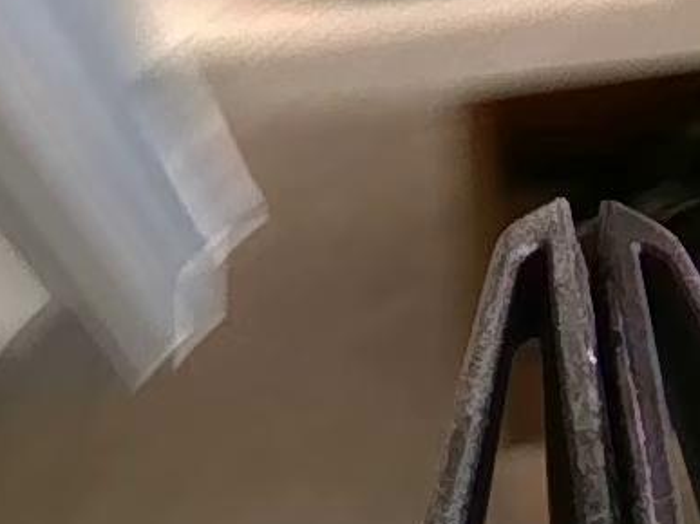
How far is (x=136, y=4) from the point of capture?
1.674 ft

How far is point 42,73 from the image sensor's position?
39.5cm

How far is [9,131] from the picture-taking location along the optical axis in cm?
38.7

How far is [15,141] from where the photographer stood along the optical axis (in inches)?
15.37

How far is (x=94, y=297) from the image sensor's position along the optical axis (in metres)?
0.452

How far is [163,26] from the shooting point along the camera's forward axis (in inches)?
19.67

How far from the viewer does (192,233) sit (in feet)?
1.614

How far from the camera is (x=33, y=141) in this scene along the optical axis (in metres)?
0.394
